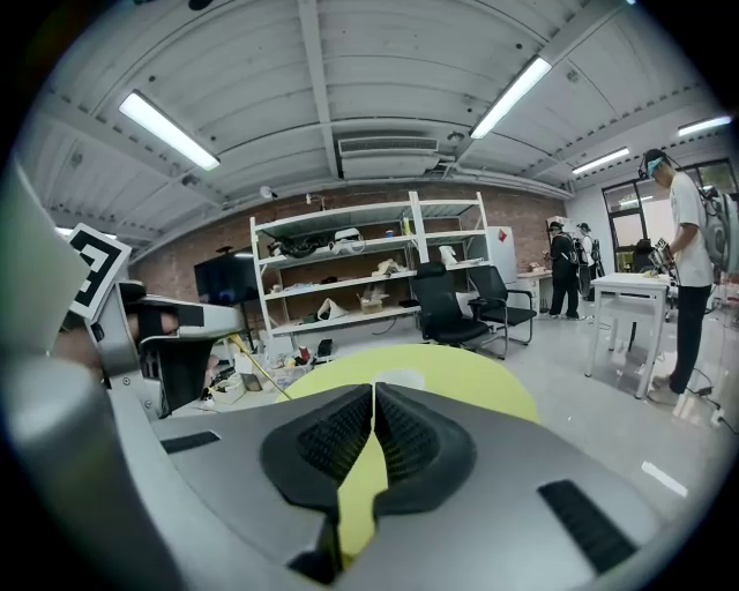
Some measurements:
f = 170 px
distance from camera to the point at x=284, y=206 (cm) = 263
d_depth(the point at x=265, y=309, the cup at x=398, y=378) (cm) = 168
the table at x=473, y=382 depth estimate (cm) = 40
Distance (the table at x=473, y=382, the cup at x=398, y=378) (cm) = 22
depth at the point at x=259, y=283 (cm) = 200
